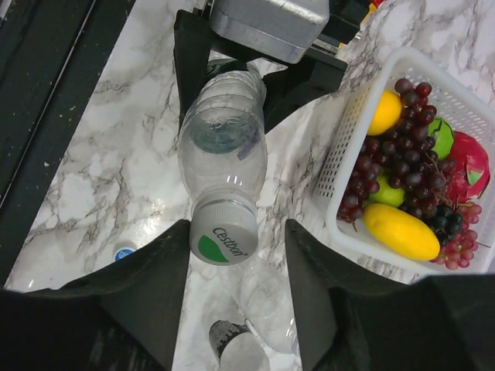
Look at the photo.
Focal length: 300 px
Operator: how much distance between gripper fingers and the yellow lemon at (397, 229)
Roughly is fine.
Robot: about 34 centimeters
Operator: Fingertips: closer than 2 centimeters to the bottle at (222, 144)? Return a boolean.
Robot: false
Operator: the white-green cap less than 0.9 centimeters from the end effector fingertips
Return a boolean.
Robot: false
